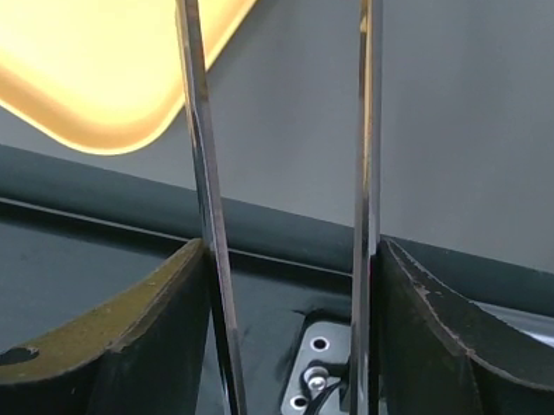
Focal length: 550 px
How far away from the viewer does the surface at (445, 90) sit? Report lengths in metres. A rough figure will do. Close to 0.23 m.
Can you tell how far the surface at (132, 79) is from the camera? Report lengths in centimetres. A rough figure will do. I'd say 23 cm.
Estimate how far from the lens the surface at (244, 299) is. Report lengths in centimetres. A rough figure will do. 28 cm from the camera.
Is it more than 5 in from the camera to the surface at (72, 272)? Yes.
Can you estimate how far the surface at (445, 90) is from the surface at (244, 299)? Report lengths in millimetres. Somewhere around 140 mm.
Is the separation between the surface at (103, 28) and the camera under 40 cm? Yes.
